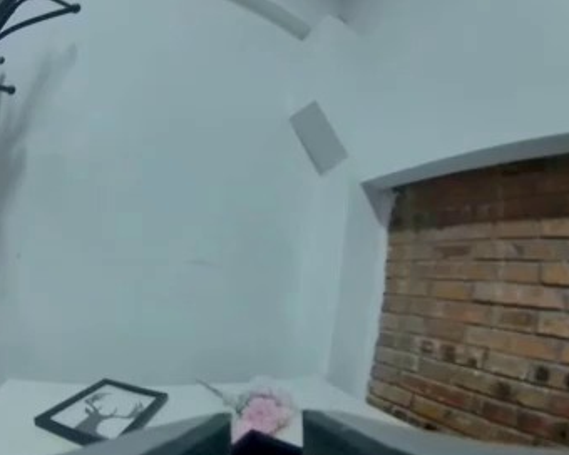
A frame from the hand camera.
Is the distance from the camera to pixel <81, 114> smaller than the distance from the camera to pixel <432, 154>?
Yes.

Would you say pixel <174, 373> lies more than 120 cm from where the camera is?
No.

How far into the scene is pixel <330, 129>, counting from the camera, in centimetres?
From where the picture was taken, pixel <330, 129> is about 81.6 cm away.

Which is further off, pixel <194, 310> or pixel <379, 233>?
From the camera's viewpoint, the farther of pixel <194, 310> and pixel <379, 233> is pixel <379, 233>.

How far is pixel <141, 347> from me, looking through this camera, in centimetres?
Measured from the camera, pixel <141, 347> is 50.9 cm away.

